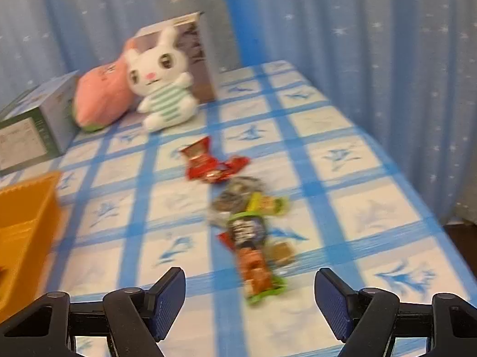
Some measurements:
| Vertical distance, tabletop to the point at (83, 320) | 21.5 centimetres |
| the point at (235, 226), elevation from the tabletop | 1.8 centimetres |
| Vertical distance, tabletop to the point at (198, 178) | 0.0 centimetres |
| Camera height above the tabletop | 28.3 centimetres |
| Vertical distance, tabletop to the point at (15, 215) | 2.2 centimetres |
